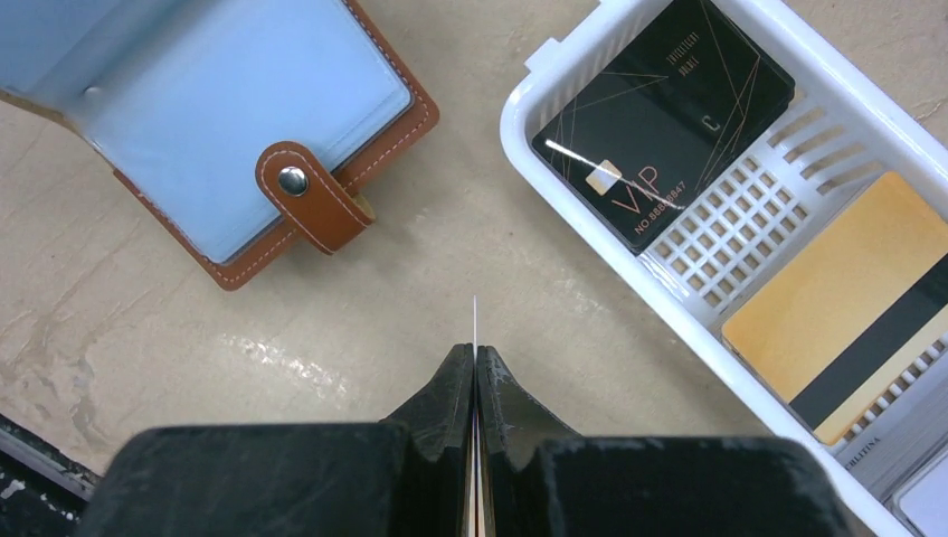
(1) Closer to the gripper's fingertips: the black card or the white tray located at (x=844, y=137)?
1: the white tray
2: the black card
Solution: 2
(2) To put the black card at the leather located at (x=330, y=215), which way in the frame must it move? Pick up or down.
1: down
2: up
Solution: 1
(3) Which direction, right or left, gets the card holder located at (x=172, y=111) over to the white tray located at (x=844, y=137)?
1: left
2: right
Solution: 2
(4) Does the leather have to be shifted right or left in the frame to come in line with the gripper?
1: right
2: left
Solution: 1
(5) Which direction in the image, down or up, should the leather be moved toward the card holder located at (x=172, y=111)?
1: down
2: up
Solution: 2
